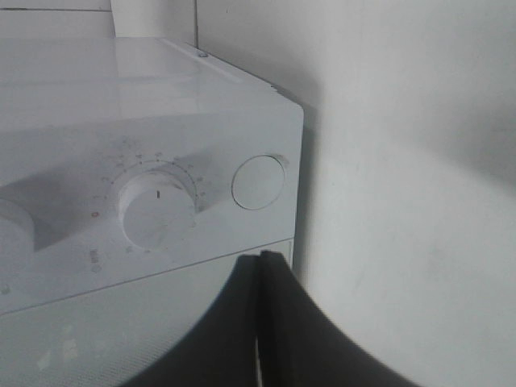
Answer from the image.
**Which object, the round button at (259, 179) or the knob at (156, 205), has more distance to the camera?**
round button

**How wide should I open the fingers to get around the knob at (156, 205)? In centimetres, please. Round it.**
4

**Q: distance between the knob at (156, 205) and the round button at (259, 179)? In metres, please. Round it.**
0.06

